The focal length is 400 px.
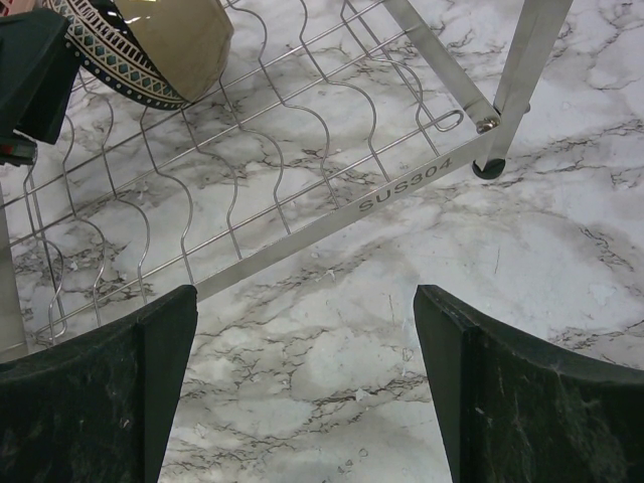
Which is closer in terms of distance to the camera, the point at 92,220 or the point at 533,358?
the point at 533,358

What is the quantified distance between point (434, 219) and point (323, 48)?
0.658 ft

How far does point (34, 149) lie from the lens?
265 mm

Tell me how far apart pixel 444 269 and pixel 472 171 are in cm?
8.2

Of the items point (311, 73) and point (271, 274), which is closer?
point (271, 274)

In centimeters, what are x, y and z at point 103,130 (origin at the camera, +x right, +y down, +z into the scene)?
(-22.5, -11.5, 40.0)

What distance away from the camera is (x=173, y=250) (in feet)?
1.123

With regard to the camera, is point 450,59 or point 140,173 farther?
point 140,173

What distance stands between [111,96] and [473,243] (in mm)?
387

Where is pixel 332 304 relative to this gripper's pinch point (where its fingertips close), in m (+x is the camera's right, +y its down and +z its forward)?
(0.013, 0.028, 0.151)

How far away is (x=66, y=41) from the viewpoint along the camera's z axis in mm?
252

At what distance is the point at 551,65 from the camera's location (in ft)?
1.058

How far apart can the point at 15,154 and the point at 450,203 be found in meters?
0.300

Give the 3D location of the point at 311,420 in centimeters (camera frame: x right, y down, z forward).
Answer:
(-0.9, 12.5, 27.9)

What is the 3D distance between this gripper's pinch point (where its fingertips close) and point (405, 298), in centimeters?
15.8

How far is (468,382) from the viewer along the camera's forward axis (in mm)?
98

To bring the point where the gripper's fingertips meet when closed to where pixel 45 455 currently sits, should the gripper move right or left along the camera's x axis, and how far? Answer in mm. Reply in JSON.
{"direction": "left", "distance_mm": 41}

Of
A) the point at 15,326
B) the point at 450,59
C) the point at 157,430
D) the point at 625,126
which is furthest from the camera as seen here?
the point at 15,326

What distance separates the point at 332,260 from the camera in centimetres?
31.1

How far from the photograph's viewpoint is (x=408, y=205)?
1.023 feet

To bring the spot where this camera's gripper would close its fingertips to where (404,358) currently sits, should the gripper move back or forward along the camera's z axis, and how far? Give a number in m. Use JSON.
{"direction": "forward", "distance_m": 0.130}

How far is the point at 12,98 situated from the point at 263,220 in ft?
0.589

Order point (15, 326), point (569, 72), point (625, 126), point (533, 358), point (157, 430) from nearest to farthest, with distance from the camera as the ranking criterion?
point (533, 358)
point (157, 430)
point (625, 126)
point (569, 72)
point (15, 326)

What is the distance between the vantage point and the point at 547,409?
64 mm

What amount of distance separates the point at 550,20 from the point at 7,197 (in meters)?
0.483

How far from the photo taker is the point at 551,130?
1.005 feet

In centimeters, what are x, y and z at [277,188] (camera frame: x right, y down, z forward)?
(-4.0, -4.7, 33.9)
